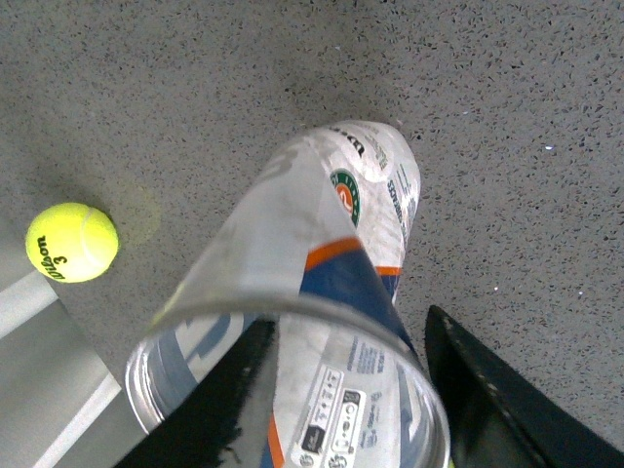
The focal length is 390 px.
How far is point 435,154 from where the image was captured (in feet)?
0.829

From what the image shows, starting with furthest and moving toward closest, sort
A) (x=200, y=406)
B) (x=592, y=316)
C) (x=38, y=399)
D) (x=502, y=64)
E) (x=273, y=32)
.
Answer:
1. (x=38, y=399)
2. (x=592, y=316)
3. (x=273, y=32)
4. (x=502, y=64)
5. (x=200, y=406)

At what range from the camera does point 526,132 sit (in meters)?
0.232

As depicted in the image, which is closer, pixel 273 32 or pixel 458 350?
pixel 458 350

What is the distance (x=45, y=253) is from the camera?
30.4cm

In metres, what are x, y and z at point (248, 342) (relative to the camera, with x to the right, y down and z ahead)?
(-0.014, 0.022, 0.083)

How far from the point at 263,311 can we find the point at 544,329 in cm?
27.2

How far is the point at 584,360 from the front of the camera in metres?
0.288

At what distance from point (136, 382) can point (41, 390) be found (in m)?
0.386

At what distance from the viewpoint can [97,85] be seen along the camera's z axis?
295 mm

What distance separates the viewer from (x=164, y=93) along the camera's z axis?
283 mm

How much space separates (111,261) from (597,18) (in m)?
0.407

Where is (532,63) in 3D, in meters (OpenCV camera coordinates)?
(0.124, -0.099, 0.217)

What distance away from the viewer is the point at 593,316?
272 mm

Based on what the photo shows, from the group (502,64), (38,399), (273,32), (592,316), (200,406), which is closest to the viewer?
(200,406)

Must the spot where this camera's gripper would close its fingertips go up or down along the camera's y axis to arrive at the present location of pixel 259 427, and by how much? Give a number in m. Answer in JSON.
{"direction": "down", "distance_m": 0.019}

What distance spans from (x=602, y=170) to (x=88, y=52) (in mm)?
356

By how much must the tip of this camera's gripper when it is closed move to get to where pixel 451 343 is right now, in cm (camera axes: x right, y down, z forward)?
(2.1, 0.1, -1.9)

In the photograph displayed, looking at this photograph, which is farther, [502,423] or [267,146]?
[267,146]

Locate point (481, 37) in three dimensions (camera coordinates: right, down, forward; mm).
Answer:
(96, -114, 218)

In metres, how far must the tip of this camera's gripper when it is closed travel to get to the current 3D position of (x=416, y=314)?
0.221

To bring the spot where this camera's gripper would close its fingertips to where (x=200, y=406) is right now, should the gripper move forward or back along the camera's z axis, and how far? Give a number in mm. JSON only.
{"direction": "back", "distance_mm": 36}

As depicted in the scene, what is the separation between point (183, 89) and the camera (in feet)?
0.911

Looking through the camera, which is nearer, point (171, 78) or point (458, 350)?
point (458, 350)

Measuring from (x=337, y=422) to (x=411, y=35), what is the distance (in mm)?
214

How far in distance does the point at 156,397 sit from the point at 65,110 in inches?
11.81

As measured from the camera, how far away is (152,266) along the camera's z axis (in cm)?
36.6
